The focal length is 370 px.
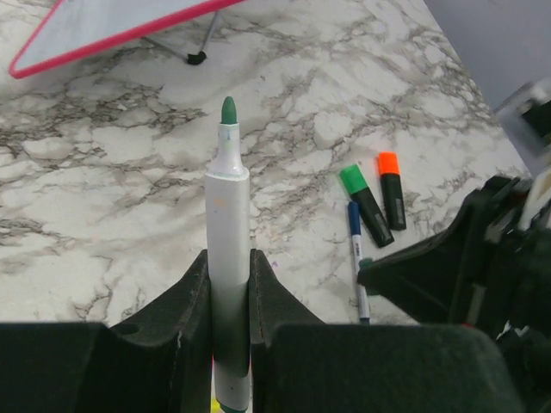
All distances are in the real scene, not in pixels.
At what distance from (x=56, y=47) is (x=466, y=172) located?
0.566 meters

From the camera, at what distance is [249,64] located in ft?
1.554

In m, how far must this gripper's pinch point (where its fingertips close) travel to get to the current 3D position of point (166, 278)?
0.202

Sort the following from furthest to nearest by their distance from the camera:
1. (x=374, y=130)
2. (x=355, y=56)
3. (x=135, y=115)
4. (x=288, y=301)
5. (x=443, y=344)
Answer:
(x=355, y=56) > (x=374, y=130) > (x=135, y=115) > (x=288, y=301) > (x=443, y=344)

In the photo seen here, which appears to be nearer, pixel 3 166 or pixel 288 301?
pixel 288 301

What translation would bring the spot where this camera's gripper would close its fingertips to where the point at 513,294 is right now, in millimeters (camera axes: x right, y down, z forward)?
(149, 29, 66)

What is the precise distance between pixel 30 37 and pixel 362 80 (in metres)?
0.428

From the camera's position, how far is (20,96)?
328mm

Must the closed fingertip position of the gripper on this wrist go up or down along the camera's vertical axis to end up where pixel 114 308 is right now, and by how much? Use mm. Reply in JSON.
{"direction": "down", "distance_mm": 64}

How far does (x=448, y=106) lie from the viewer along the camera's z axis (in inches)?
25.39

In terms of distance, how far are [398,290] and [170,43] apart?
0.363 metres

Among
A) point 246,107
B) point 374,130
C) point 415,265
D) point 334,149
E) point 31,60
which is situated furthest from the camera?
point 374,130

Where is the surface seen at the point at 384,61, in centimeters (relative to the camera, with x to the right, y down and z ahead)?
(17.4, -23.3, 61.1)

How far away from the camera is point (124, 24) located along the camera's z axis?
25.5 cm

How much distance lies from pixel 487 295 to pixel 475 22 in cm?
69.1

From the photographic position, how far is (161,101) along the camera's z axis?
395 millimetres

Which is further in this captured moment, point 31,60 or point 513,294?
point 31,60

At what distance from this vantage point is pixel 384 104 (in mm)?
568

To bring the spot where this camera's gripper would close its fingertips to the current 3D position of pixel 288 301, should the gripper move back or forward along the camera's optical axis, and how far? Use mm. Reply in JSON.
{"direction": "back", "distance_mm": 56}

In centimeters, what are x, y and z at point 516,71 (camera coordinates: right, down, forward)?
(43.0, -24.1, 69.2)

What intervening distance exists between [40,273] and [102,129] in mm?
147

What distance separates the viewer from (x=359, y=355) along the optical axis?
33 mm

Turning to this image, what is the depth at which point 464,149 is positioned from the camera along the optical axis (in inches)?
24.26

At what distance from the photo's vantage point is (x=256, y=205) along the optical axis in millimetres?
400

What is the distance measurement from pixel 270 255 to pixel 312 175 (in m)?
0.120

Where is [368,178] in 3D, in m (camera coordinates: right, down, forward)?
(0.120, -0.036, 0.493)
